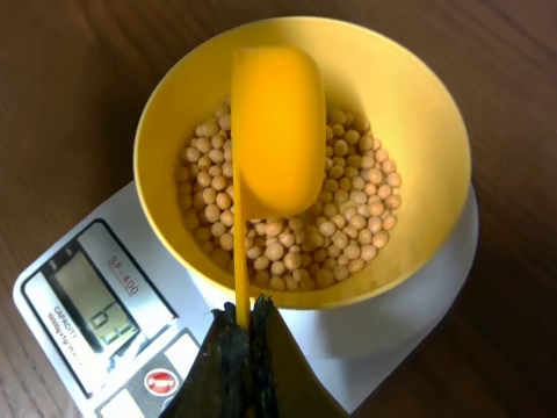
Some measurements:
the beans at column 356, row 221 relative to the jaws, all three axes please
No need to be exact.
Right 0.05 metres, up 0.00 metres and forward 0.07 metres
Give the depth of the scale at column 426, row 289 relative to the camera. No need to be exact.
0.16 metres
Compute the x-y correction (gripper frame, no approach) needed to point the gripper at the yellow scoop at column 274, row 128. No need to be exact.
Right 0.01 metres and up 0.04 metres
Would a 0.06 metres advance of the TCP along its approach vector fall short of the yellow scoop at column 274, row 128? Answer yes or no.
No
From the wrist camera, does the scale at column 426, row 289 show up left or right of the gripper?
Right
